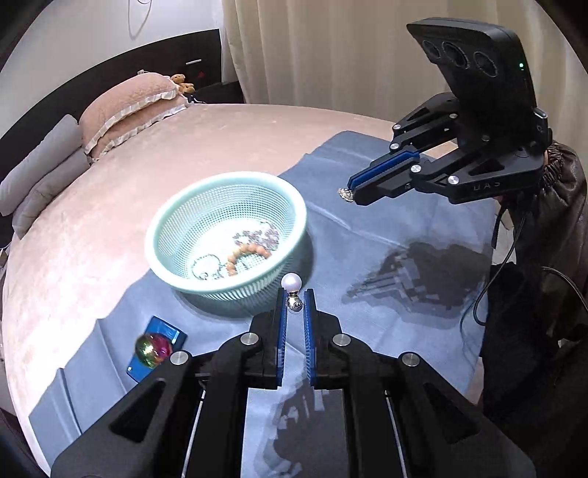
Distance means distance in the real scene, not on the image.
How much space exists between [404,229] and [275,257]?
224 millimetres

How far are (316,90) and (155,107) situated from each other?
3.157 feet

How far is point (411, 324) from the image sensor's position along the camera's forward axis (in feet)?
0.729

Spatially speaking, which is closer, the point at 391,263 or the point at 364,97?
the point at 391,263

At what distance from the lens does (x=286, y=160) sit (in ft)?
1.554

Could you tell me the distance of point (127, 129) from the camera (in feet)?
2.877

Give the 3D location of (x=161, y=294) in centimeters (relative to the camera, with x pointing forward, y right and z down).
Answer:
(26.2, -17.7, 7.4)

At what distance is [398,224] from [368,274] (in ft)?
0.358

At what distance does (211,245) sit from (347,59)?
3.989 ft

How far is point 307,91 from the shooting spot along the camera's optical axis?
47.25 inches

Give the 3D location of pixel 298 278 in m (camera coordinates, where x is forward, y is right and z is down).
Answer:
(0.127, 0.003, 0.022)

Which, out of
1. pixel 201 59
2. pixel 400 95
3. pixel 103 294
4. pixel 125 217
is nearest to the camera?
pixel 103 294

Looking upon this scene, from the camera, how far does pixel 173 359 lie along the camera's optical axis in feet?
0.211

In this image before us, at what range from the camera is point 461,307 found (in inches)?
8.81

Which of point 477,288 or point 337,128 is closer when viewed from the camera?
point 477,288

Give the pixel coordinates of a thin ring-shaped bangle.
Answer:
(206,265)

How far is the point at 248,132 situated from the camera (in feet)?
2.047

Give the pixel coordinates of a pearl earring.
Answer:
(291, 283)

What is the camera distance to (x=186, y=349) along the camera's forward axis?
0.218 meters
